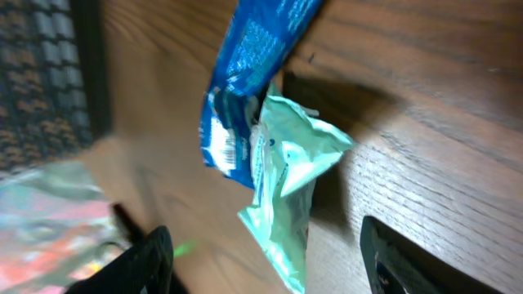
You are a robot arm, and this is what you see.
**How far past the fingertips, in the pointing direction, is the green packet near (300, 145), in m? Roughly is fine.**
Something like 0.06m.

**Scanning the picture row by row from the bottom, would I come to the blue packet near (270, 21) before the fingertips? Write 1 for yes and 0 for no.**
0.

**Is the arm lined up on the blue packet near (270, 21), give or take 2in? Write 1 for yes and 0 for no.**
0

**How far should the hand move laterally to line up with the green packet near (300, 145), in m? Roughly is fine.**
Just about 0.02m right.

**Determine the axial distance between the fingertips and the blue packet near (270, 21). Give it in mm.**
91mm or so.

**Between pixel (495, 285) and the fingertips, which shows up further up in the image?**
In the image, the fingertips appear further up.

